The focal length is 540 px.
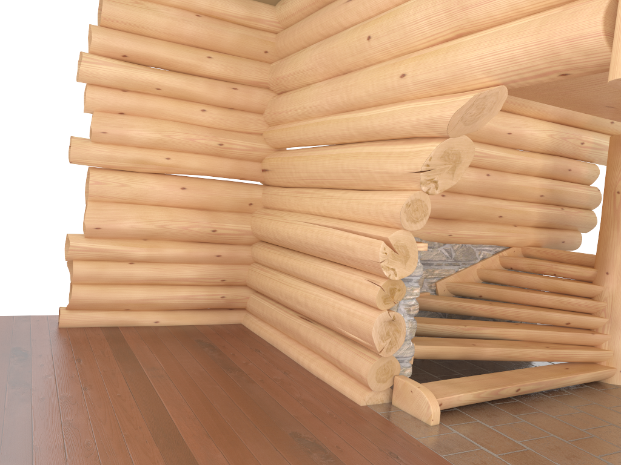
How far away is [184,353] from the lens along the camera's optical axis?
594 centimetres

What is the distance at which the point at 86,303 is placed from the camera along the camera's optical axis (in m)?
6.56

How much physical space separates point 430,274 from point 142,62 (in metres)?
4.44

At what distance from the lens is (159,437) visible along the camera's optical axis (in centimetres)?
390

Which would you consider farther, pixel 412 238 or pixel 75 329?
pixel 75 329

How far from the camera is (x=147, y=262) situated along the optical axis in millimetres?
6944

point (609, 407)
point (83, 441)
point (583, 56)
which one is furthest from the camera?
point (609, 407)

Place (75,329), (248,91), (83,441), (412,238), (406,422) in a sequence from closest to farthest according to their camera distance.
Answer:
(83,441) → (406,422) → (412,238) → (75,329) → (248,91)

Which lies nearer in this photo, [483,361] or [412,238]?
[412,238]

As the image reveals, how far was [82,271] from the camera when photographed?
653 cm

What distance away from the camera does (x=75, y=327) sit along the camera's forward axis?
658cm

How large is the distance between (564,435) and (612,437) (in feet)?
1.49

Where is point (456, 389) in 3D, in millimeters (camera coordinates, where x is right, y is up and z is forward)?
(1350, -1451, 4959)

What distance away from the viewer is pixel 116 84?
254 inches

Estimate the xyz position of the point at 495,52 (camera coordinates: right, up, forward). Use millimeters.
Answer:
(1276, 1242, 3703)

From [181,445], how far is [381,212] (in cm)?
257

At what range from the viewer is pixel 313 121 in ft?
20.3

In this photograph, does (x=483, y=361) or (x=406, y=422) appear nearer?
(x=406, y=422)

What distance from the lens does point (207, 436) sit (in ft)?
13.0

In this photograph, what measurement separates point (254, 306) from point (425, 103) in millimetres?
3969

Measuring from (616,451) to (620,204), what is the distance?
3.04 meters

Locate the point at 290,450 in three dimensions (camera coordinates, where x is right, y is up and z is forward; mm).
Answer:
(-147, -1575, 3885)

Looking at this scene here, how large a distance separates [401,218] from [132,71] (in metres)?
3.87
